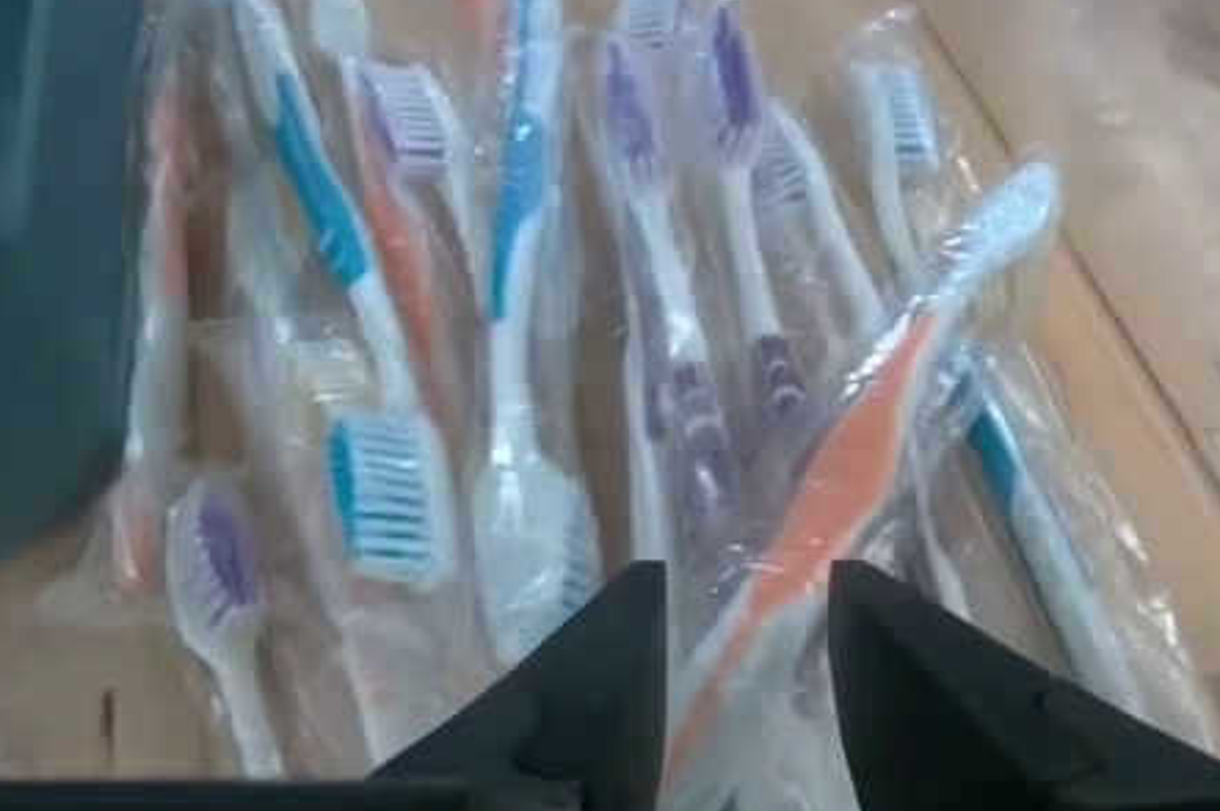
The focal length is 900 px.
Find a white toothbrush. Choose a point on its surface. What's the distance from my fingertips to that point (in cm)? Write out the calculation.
Where the fingertips would meet: pixel (762, 603), depth ≈ 11.0 cm
White toothbrush: pixel (216, 602), depth ≈ 15.6 cm
Ahead = object depth − fingertip depth = 15.6 − 11.0 = 4.6 cm
Right of the fingertips ≈ -9.1 cm
Down from the fingertips ≈ 0.8 cm
Total distance = √(ahead² + right² + down²) = √(4.6² + (-9.1)² + 0.8²) = 10.2 cm
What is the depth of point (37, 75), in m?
0.149
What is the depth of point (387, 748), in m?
0.141
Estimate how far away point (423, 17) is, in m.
0.221
